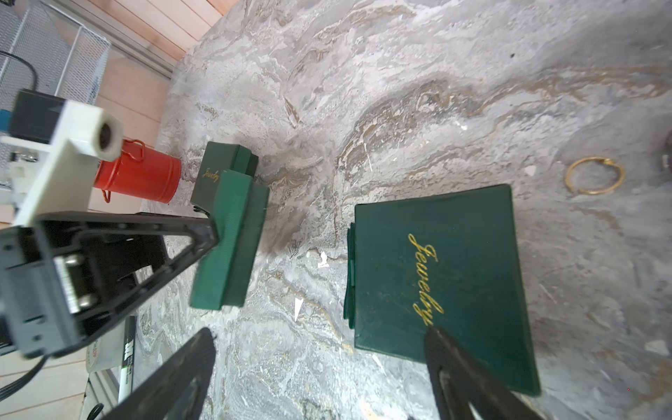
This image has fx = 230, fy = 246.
What's the distance between the gripper's fingertips and the green box near <435, 267>, in meters? No need to be exact.
0.07 metres.

quick check: the small white scrap near <297, 301> left or right of the tool tip
Left.

